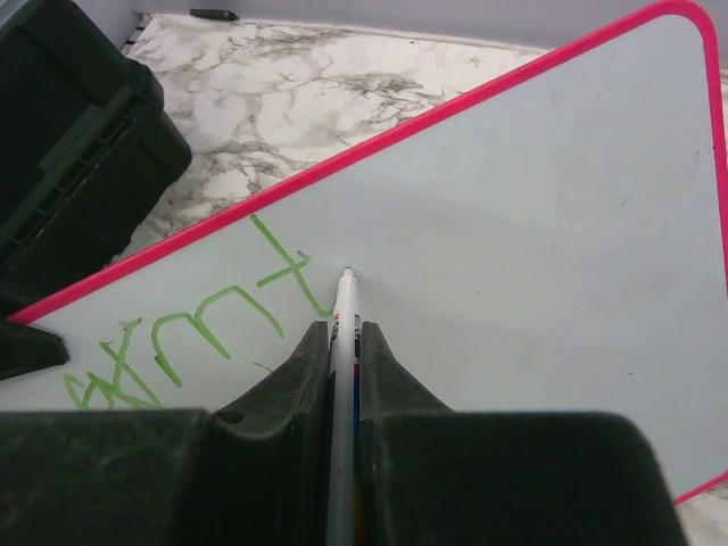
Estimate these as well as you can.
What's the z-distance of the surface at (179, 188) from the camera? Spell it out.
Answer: twenty inches
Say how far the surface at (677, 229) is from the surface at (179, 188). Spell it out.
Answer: nineteen inches
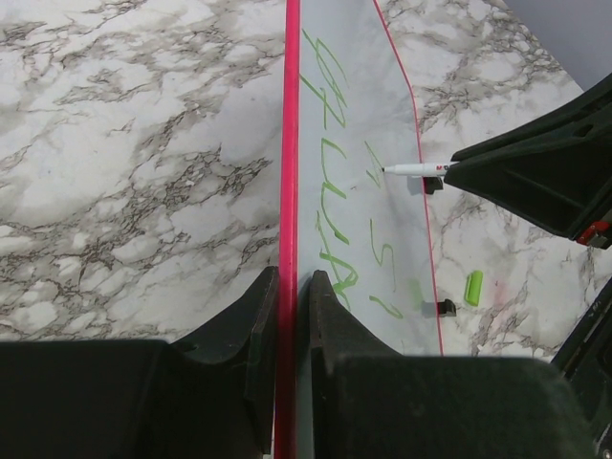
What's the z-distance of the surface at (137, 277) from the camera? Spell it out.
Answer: thirteen inches
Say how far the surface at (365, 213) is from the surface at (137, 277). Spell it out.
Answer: nine inches
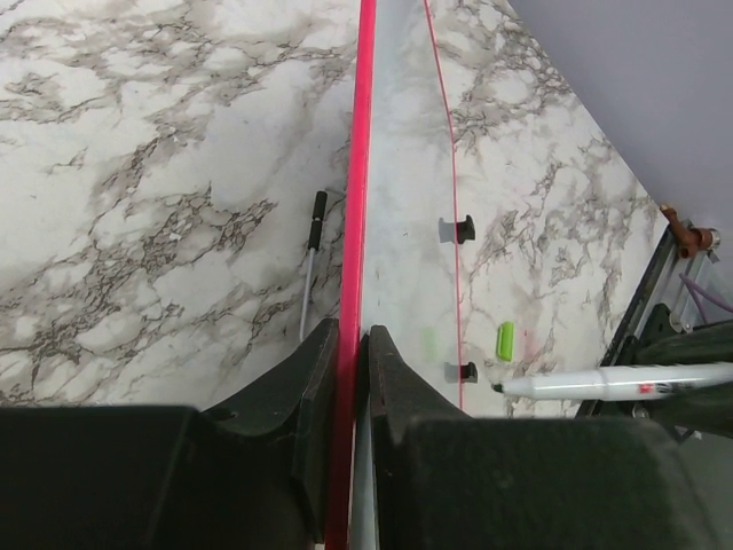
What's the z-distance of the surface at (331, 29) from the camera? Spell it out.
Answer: nineteen inches
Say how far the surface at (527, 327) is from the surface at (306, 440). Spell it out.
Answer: eighteen inches
